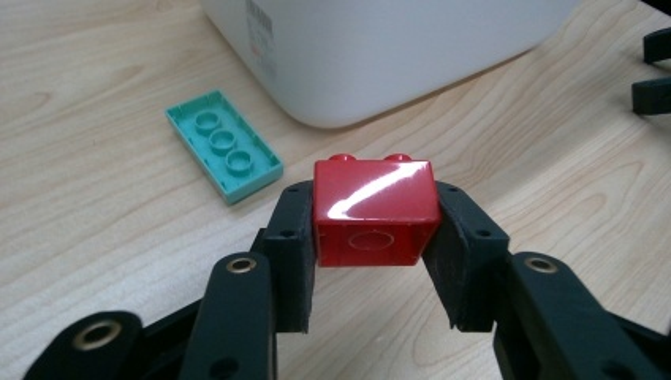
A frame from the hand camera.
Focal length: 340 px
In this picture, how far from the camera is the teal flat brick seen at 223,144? About 17.8 centimetres.
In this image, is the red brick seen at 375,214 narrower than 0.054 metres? Yes.
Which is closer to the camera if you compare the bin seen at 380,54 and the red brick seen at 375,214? The red brick.
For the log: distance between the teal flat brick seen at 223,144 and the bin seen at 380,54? About 9.0 centimetres.
